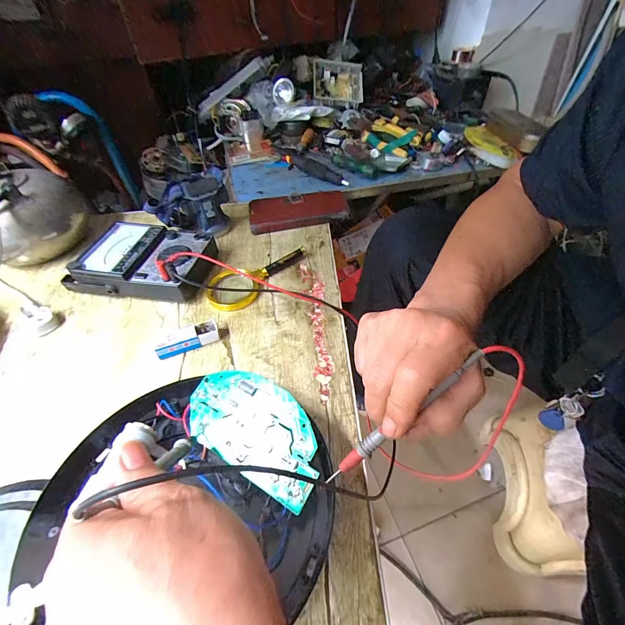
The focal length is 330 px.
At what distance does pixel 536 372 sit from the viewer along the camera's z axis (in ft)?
1.416

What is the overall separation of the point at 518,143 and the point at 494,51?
0.399m

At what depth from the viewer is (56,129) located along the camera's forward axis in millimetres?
600

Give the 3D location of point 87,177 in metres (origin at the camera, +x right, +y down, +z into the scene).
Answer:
(-0.483, -0.291, 0.710)

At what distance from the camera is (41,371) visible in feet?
1.316

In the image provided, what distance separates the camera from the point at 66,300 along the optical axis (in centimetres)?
46.3

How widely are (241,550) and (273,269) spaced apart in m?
0.370

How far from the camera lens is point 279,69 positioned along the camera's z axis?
0.782 m

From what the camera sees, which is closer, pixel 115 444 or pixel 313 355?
pixel 115 444

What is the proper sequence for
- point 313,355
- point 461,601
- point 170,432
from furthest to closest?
1. point 461,601
2. point 313,355
3. point 170,432

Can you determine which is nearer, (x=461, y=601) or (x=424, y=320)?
(x=424, y=320)

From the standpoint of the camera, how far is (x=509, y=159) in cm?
65.9

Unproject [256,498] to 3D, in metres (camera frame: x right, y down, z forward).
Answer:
(-0.046, 0.151, 0.269)

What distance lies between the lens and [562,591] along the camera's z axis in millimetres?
586

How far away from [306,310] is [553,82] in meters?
1.101

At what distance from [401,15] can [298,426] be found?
1037mm

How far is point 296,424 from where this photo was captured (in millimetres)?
276

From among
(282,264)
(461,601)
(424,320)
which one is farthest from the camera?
(461,601)

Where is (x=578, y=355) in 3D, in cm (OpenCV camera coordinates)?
(32.5, 5.2, 40.4)

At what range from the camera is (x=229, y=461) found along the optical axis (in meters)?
0.276

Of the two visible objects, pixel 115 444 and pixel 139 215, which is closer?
pixel 115 444

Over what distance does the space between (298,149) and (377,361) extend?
0.676 metres

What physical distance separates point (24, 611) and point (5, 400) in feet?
0.855
